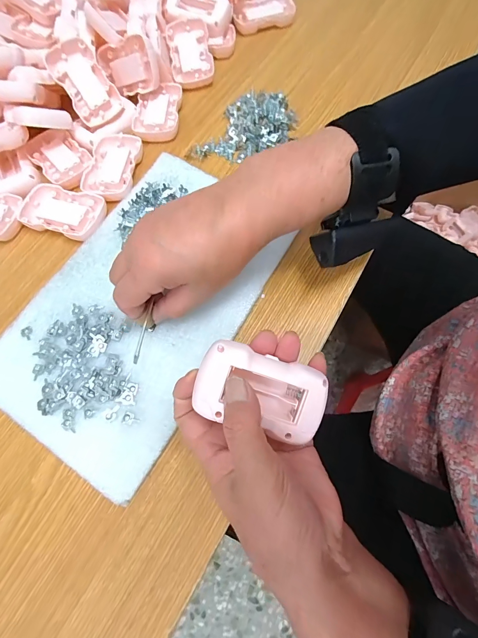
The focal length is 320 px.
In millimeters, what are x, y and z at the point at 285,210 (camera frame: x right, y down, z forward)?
(32, -74, 218)

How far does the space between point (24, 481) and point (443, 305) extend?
1.960ft

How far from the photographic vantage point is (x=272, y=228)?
0.733 ft

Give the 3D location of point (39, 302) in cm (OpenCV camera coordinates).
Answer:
(-19.3, -1.6, 30.9)

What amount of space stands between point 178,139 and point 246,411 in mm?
352

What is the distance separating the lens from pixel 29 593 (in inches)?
9.09

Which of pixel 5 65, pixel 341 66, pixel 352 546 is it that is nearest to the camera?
pixel 352 546

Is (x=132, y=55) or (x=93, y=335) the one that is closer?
(x=93, y=335)

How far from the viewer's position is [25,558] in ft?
0.78

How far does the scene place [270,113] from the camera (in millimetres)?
393

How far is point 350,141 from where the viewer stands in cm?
21.5

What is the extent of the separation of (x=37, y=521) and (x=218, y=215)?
26.8 centimetres

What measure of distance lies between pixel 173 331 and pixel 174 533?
15.7 cm

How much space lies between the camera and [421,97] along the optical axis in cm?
24.6

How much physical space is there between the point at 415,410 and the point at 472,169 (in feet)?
0.72

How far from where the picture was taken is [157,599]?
22.5 centimetres

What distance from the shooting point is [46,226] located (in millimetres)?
340

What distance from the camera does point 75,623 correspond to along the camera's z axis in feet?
0.73

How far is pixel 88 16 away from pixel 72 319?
37.3cm

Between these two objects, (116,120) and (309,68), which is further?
(309,68)

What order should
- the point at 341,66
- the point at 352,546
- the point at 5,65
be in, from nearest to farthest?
the point at 352,546 → the point at 5,65 → the point at 341,66

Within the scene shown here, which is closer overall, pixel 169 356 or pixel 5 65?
pixel 169 356

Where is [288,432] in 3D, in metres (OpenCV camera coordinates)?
(0.032, 0.073, 0.207)
